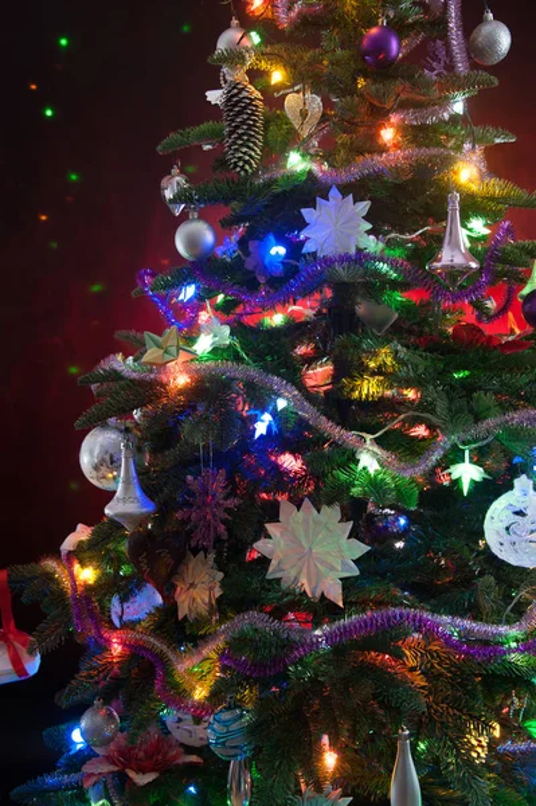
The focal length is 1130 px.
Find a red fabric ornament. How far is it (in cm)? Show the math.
Pixel: (137, 758)
Edges: (82, 769), (198, 756)
Apparent span = sqrt((198 - 82)^2 + (769 - 756)^2) = 117 px
True span: about 13.1 cm
Depth = focal length * true span / apparent span = 1130 * 13.1 / 117 = 126.5 cm
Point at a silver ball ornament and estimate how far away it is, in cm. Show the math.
Pixel: (102, 456)
Edges: (101, 489), (105, 423)
Apparent span = sqrt((105 - 101)^2 + (489 - 423)^2) = 66 px
True span: about 7.6 cm
Depth = focal length * true span / apparent span = 1130 * 7.6 / 66 = 130.1 cm
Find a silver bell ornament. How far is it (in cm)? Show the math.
Pixel: (453, 250)
Edges: (453, 288), (454, 191)
Apparent span = sqrt((454 - 453)^2 + (288 - 191)^2) = 97 px
True span: about 9.8 cm
Depth = focal length * true span / apparent span = 1130 * 9.8 / 97 = 114.2 cm
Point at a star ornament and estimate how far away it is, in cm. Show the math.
Pixel: (310, 550)
Edges: (277, 523), (345, 576)
Apparent span = sqrt((345 - 277)^2 + (576 - 523)^2) = 86 px
True span: about 9.0 cm
Depth = focal length * true span / apparent span = 1130 * 9.0 / 86 = 118.3 cm
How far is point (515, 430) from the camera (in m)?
1.12
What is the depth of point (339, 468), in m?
1.20
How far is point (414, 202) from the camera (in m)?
1.26
